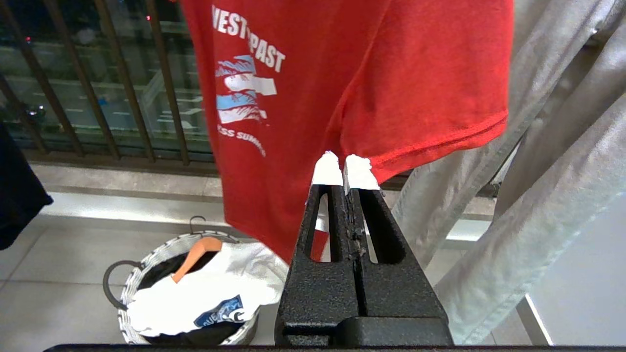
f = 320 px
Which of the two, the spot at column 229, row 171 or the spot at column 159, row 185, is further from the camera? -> spot at column 159, row 185
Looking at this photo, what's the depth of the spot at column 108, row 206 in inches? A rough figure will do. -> 50
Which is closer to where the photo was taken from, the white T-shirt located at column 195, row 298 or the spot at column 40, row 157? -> white T-shirt located at column 195, row 298
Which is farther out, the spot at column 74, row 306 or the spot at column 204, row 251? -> spot at column 74, row 306
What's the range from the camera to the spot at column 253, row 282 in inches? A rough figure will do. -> 33
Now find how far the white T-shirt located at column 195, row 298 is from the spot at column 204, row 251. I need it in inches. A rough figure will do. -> 6
